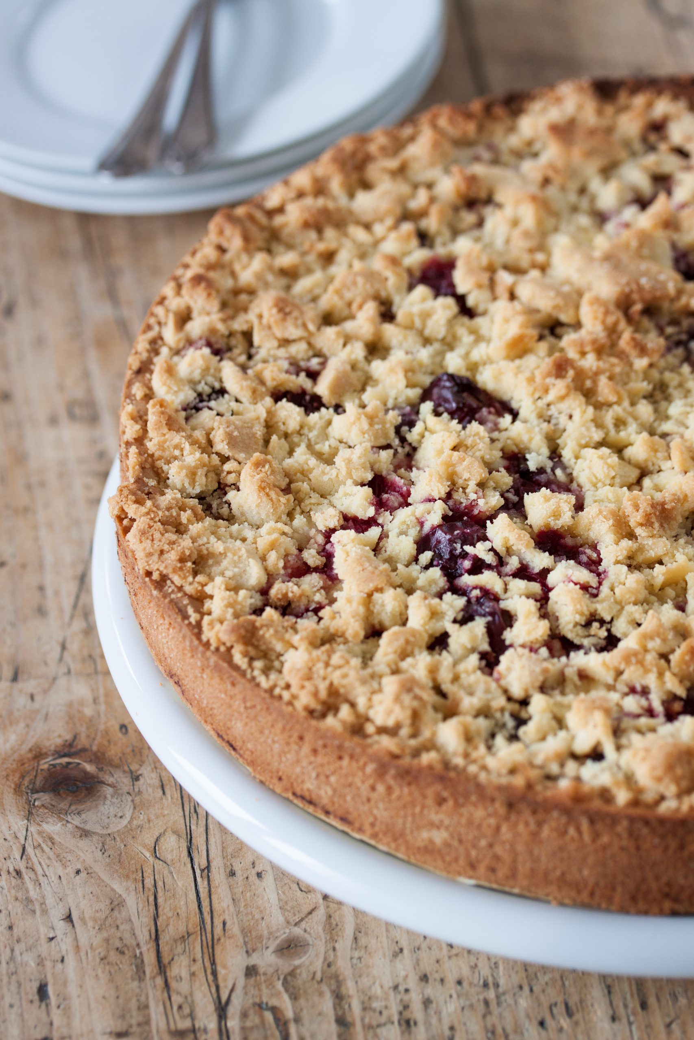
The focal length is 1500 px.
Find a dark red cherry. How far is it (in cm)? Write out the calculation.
Position in the image: (464, 400)
Edges: (427, 387), (513, 415)
Apparent size = sqrt((513 - 427)^2 + (415 - 387)^2) = 90 px
Actual size: about 2.5 cm
Distance from the camera = focal length * actual size / apparent size = 1500 * 2.5 / 90 = 41.7 cm
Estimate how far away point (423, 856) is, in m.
0.346
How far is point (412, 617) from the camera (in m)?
0.365
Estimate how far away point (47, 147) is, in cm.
51.2
